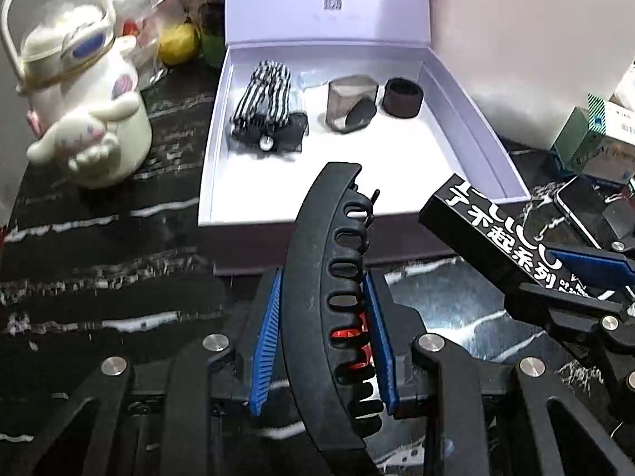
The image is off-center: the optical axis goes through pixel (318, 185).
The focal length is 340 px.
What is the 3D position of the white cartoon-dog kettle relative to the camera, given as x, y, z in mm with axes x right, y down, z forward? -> -164, -75, 186
